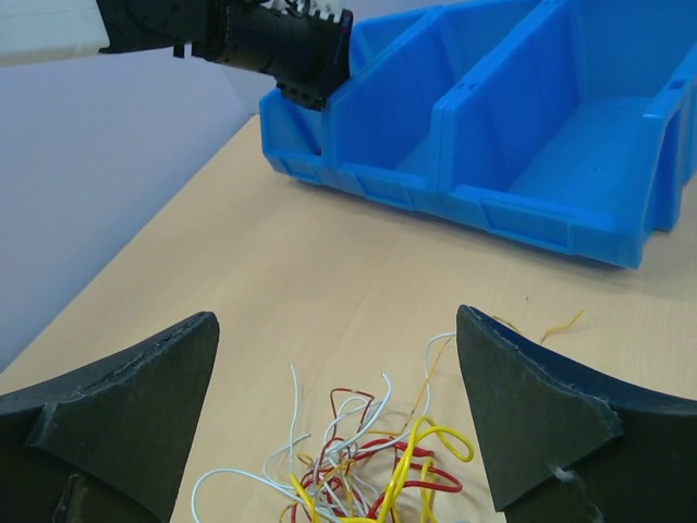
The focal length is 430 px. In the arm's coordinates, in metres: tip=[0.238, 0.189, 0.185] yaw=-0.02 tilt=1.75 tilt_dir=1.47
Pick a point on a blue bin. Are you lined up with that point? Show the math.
Blue bin: at (530, 122)
Going straight down, the gripper lands at: (459, 491)
Error right in the picture ≈ 0.139 m
Error up in the picture ≈ 0.286 m
Picture right, in the arm's axes = (cos(yaw), sin(yaw)) = (cos(-0.02), sin(-0.02)) = (1.000, -0.020)
Picture up, in the arm's axes = (-sin(yaw), cos(yaw)) = (0.020, 1.000)
Move = error right * picture right + error up * picture up = 0.139 * (1.000, -0.020) + 0.286 * (0.020, 1.000) = (0.145, 0.283) m
Target = tip + move = (0.238, 0.189) + (0.145, 0.283) = (0.383, 0.472) m
Distance to move = sqrt(0.145^2 + 0.283^2) = 0.318 m
Lined up (within 0.02 m)? 0.318 >= 0.02, so no
